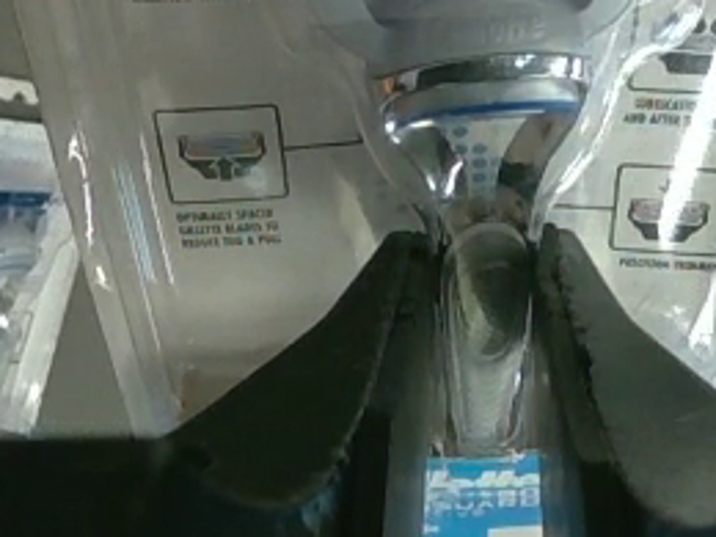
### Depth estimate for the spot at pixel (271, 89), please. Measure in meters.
about 0.130 meters

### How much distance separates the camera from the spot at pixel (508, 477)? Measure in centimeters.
about 15.7 centimeters

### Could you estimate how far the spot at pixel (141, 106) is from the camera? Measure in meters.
about 0.132 meters

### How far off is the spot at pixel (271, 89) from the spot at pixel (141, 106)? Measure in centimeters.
about 1.6 centimeters

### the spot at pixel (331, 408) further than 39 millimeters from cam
yes

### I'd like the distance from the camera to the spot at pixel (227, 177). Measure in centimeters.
about 13.9 centimeters

